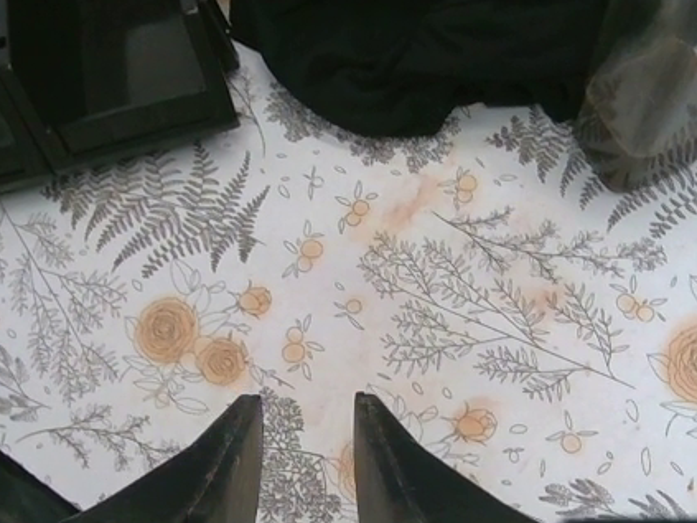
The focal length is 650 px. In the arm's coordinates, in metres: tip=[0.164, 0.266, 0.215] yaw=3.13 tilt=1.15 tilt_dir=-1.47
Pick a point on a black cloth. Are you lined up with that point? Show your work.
Black cloth: at (389, 27)
Where the gripper would land if lowered straight down: (405, 461)
Gap right in the image ≈ 0.002 m
Gap up in the image ≈ 0.239 m
Image right, in the arm's axes = (cos(yaw), sin(yaw)) = (cos(3.13), sin(3.13)) = (-1.000, 0.012)
Image up, in the arm's axes = (-sin(yaw), cos(yaw)) = (-0.012, -1.000)
Move = gap right * image right + gap up * image up = 0.002 * (-1.000, 0.012) + 0.239 * (-0.012, -1.000) = (-0.005, -0.239) m
Target = tip + move = (0.164, 0.266) + (-0.005, -0.239) = (0.159, 0.027) m
Distance to move = sqrt((-0.005)^2 + (-0.239)^2) = 0.239 m
Lined up (within 0.02 m)? 0.239 >= 0.02, so no
